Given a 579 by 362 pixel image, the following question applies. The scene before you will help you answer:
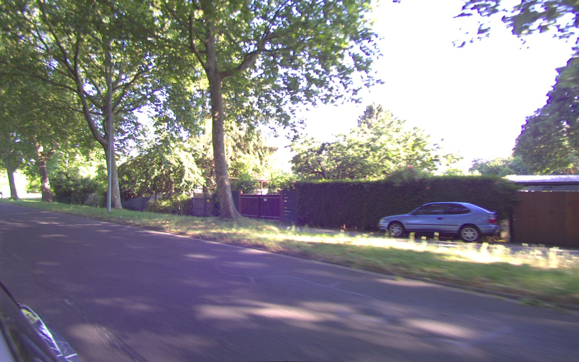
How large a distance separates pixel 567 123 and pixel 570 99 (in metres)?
2.01

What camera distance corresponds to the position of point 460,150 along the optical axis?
17.0 meters

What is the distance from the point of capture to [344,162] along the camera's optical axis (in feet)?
54.9

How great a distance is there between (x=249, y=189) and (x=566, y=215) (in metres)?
16.8

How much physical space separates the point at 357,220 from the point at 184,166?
13.2 metres

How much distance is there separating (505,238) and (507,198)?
6.11ft

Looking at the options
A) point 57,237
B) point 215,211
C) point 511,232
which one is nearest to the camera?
point 57,237

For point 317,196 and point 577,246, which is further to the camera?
point 317,196

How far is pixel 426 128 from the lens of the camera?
16873mm

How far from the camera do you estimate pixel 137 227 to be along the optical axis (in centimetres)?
1104

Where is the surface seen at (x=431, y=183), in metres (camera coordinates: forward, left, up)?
(12.71, -6.19, -0.14)

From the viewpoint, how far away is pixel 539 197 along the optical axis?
10499 millimetres

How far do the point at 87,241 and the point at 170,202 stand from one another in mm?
16931

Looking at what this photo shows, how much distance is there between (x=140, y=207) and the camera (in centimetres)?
2966

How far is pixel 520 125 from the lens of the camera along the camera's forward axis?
28353 mm

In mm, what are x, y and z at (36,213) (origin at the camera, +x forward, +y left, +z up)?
(18778, 15505, -2051)

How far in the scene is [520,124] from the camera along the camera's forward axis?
28.3m

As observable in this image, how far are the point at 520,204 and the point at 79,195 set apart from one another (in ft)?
153

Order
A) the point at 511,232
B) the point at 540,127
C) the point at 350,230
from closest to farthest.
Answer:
the point at 511,232
the point at 350,230
the point at 540,127

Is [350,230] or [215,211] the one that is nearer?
[350,230]

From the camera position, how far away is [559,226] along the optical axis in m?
10.1

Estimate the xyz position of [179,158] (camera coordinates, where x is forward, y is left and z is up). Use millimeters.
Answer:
(22038, 7748, 1528)

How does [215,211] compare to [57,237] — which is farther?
[215,211]
